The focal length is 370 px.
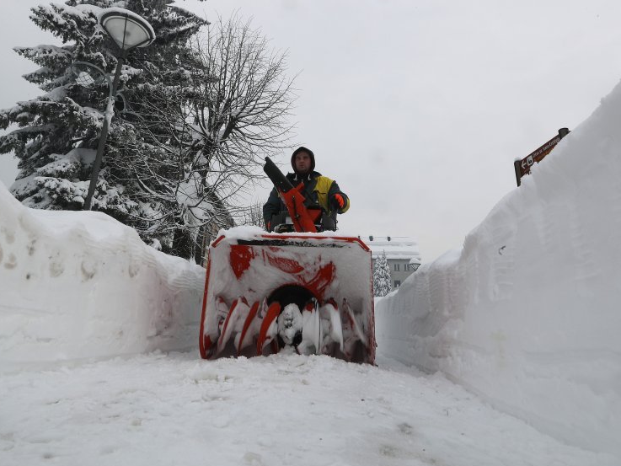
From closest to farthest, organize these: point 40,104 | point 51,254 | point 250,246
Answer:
1. point 51,254
2. point 250,246
3. point 40,104

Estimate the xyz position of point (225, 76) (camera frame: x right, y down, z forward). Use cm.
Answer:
(-270, -496, 1163)

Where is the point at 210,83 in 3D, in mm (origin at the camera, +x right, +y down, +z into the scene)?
(-3139, -4684, 11484)

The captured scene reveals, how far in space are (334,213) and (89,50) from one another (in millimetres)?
12543

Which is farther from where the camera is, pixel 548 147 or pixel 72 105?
pixel 72 105

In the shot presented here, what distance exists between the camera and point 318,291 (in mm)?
3996

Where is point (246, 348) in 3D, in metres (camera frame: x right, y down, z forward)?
(-0.60, 1.08, 3.42)

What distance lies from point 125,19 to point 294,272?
6.49 metres

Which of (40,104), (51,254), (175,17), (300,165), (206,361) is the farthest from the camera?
(175,17)

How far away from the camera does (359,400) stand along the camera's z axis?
2024 millimetres

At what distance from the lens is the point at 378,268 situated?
45.3m

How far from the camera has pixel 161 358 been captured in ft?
11.0

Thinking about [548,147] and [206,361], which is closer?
[206,361]

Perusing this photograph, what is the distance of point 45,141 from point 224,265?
1226cm

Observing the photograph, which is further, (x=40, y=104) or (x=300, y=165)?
(x=40, y=104)

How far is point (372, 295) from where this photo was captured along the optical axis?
3.58 m

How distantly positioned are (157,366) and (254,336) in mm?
968

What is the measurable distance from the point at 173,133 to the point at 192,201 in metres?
2.24

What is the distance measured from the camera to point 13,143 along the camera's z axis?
1220cm

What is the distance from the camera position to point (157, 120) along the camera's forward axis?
12.1 m

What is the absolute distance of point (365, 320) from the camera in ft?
11.9

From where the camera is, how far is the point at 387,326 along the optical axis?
7137 mm

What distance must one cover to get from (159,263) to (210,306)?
0.87 meters
